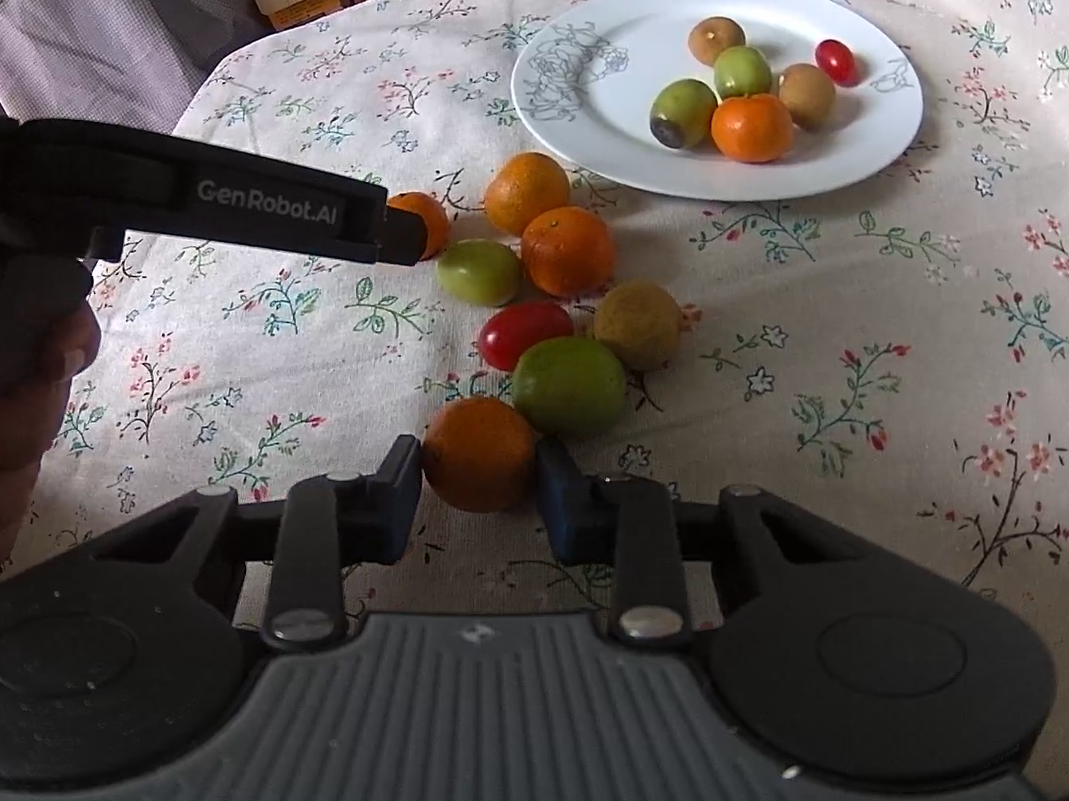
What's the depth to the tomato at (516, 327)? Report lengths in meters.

0.189 m

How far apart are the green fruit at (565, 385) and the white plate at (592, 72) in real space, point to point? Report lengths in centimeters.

19.4 cm

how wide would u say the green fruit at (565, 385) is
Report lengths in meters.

0.032 m

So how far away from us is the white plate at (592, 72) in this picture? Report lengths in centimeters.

28.6 cm

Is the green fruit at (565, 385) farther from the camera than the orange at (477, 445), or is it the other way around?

the green fruit

